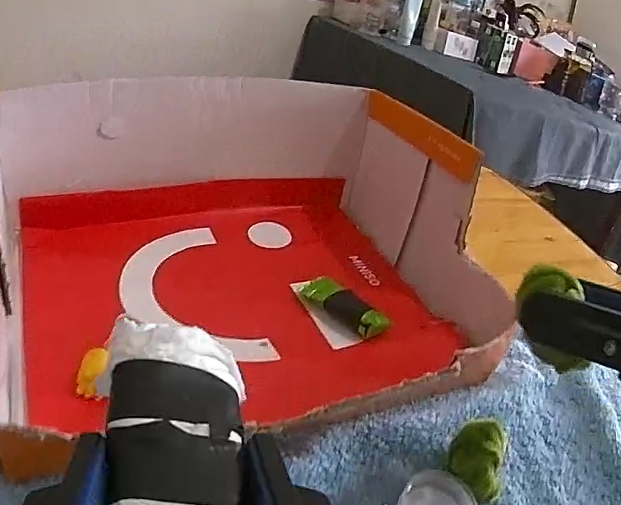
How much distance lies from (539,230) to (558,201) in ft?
4.723

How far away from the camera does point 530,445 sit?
26.7cm

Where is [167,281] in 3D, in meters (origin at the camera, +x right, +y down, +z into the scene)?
(-0.091, 0.018, 0.311)

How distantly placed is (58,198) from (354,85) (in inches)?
40.78

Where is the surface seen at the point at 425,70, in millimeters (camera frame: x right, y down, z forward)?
(267, -394, 1035)

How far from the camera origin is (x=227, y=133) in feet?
1.191

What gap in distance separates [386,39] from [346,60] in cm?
12.8

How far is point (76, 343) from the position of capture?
0.250 metres

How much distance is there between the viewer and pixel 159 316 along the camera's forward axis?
0.283 m

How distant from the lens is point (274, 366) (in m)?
0.271

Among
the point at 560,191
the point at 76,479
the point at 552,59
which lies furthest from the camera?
the point at 560,191

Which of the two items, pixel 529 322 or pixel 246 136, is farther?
pixel 246 136

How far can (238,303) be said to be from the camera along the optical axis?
31.0 cm

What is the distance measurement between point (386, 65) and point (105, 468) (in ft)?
3.860

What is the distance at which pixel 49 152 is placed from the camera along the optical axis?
0.306 meters

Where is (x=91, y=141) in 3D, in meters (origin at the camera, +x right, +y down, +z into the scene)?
(-0.146, -0.081, 0.319)

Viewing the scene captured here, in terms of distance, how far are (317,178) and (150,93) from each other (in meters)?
0.153

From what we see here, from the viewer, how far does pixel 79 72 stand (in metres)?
1.160

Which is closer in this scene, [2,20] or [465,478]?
[465,478]

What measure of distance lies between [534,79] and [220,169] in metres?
1.481

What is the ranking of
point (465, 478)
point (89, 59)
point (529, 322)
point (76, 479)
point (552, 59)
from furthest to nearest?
point (552, 59) → point (89, 59) → point (465, 478) → point (529, 322) → point (76, 479)

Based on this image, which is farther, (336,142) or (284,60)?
(284,60)

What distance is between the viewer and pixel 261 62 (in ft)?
4.570
